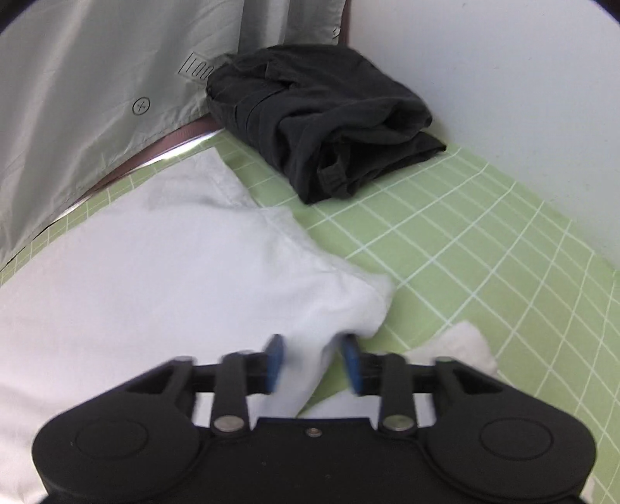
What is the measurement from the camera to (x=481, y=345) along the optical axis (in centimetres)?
16.1

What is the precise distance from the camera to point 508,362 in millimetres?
168

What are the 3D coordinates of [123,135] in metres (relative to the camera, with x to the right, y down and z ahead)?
(-0.269, -0.187, 0.311)

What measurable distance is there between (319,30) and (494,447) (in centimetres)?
53.0

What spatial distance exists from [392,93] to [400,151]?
92 mm

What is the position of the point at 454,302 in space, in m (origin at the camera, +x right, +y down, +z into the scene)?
(0.107, 0.027, 0.202)

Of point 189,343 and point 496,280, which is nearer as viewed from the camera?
point 189,343

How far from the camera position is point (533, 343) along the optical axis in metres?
0.17

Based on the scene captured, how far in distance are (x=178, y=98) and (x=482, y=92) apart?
411 mm

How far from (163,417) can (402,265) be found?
20.6 centimetres

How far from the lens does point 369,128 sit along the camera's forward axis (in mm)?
245

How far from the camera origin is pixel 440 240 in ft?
0.80

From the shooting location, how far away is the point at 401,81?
1.179 feet

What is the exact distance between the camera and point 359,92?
30.8 centimetres

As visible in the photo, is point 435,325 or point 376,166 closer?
point 435,325

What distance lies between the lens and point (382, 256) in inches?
9.17

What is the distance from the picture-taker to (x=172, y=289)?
18.8 cm

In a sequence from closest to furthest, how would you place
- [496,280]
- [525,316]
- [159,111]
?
[525,316] < [496,280] < [159,111]

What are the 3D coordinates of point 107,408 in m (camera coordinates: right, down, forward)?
(-0.050, 0.034, 0.050)

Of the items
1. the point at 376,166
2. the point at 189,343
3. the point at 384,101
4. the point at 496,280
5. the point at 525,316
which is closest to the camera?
the point at 189,343

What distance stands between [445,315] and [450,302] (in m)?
0.01

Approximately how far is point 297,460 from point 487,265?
240 millimetres

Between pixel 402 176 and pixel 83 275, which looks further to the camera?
pixel 402 176
